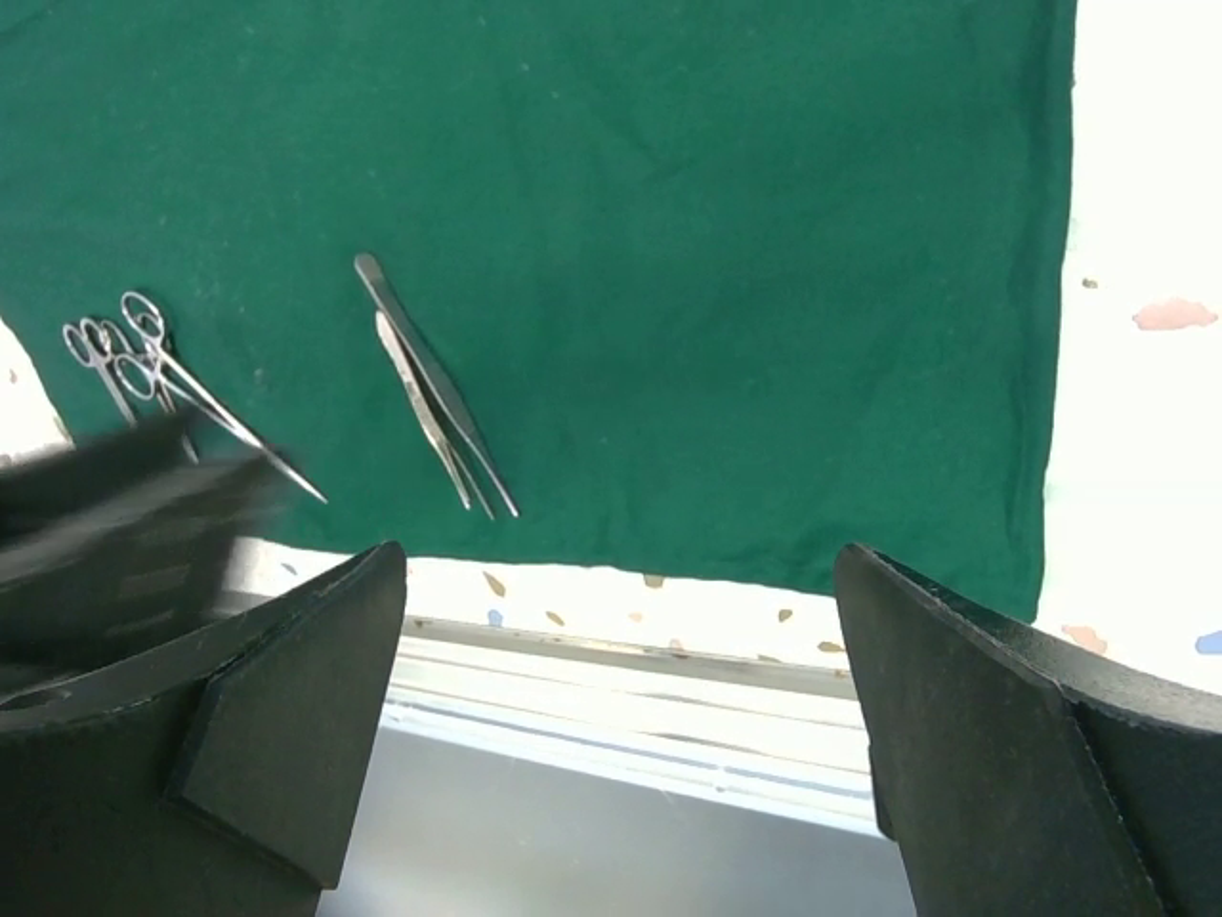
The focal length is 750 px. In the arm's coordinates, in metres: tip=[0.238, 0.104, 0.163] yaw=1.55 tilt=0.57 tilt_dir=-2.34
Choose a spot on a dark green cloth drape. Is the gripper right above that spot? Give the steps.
Dark green cloth drape: pixel (722, 256)
Going straight down, the gripper lands at: (802, 335)
Error right in the image ≈ -0.032 m
Error up in the image ≈ 0.025 m
Image right, in the arm's axes = (cos(yaw), sin(yaw)) = (cos(1.55), sin(1.55)) = (0.021, 1.000)
Image up, in the arm's axes = (-sin(yaw), cos(yaw)) = (-1.000, 0.021)
Move = error right · image right + error up · image up = -0.032 · (0.021, 1.000) + 0.025 · (-1.000, 0.021) = (-0.026, -0.031) m
Target = tip + move = (0.238, 0.104) + (-0.026, -0.031) = (0.212, 0.073) m
Distance to move = √((-0.026)² + (-0.031)²) = 0.040 m
Lined up (within 0.02 m)? 0.040 ≥ 0.02, so no
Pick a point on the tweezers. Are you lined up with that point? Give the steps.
Tweezers: pixel (426, 383)
Going straight down, the gripper lands at: (802, 335)
Error right in the image ≈ -0.175 m
Error up in the image ≈ -0.048 m
Image right, in the arm's axes = (cos(yaw), sin(yaw)) = (cos(1.55), sin(1.55)) = (0.021, 1.000)
Image up, in the arm's axes = (-sin(yaw), cos(yaw)) = (-1.000, 0.021)
Move = error right · image right + error up · image up = -0.175 · (0.021, 1.000) + (-0.048) · (-1.000, 0.021) = (0.044, -0.176) m
Target = tip + move = (0.238, 0.104) + (0.044, -0.176) = (0.282, -0.072) m
Distance to move = √(0.044² + (-0.176)²) = 0.181 m
Lined up (within 0.02 m)? 0.181 ≥ 0.02, so no
